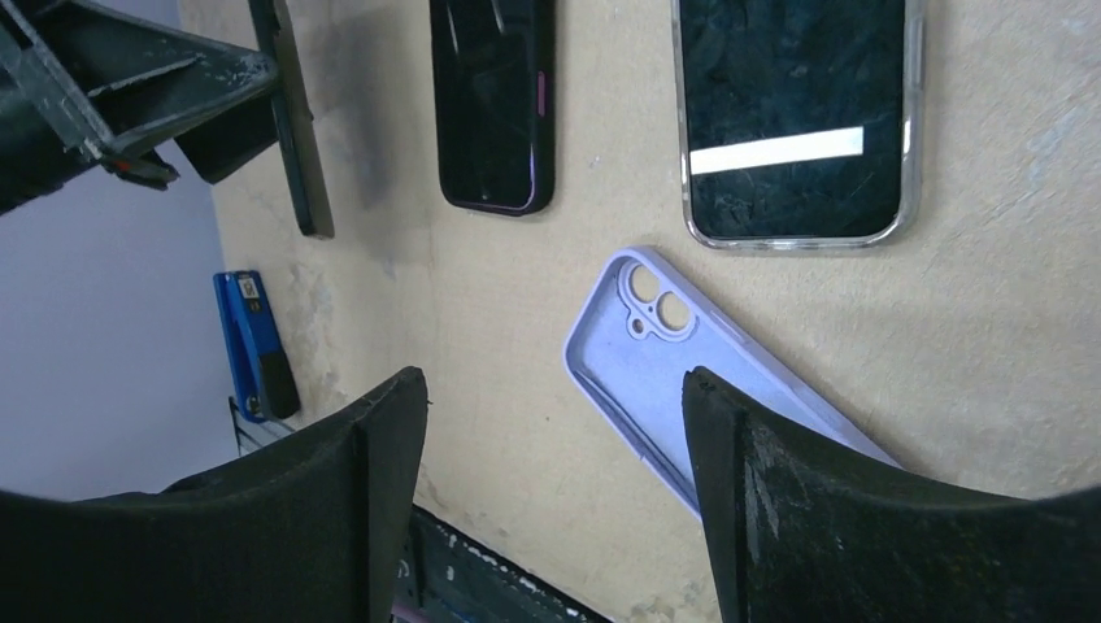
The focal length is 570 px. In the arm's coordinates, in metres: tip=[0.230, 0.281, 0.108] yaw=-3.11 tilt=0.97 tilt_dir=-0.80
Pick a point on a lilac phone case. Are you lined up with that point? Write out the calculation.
Lilac phone case: at (629, 356)
Going straight down, the gripper lands at: (718, 321)
Offset right in the image ≈ -0.047 m
Offset up in the image ≈ -0.025 m
Image right, in the arm's axes = (cos(yaw), sin(yaw)) = (cos(-3.11), sin(-3.11)) = (-1.000, -0.032)
Image up, in the arm's axes = (-sin(yaw), cos(yaw)) = (0.032, -1.000)
Move = offset right × image right + offset up × image up = -0.047 × (-1.000, -0.032) + (-0.025) × (0.032, -1.000) = (0.046, 0.027) m
Goal = tip + move = (0.230, 0.281) + (0.046, 0.027) = (0.276, 0.308) m
Distance to move = √(0.046² + 0.027²) = 0.053 m
Lined up (within 0.02 m)? 0.053 ≥ 0.02, so no
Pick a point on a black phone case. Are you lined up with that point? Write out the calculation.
Black phone case: at (540, 29)
Going straight down, the gripper lands at: (718, 321)
Offset right in the image ≈ -0.088 m
Offset up in the image ≈ 0.115 m
Image right, in the arm's axes = (cos(yaw), sin(yaw)) = (cos(-3.11), sin(-3.11)) = (-1.000, -0.032)
Image up, in the arm's axes = (-sin(yaw), cos(yaw)) = (0.032, -1.000)
Move = offset right × image right + offset up × image up = -0.088 × (-1.000, -0.032) + 0.115 × (0.032, -1.000) = (0.092, -0.112) m
Goal = tip + move = (0.230, 0.281) + (0.092, -0.112) = (0.322, 0.169) m
Distance to move = √(0.092² + (-0.112)²) = 0.145 m
Lined up (within 0.02 m)? 0.145 ≥ 0.02, so no
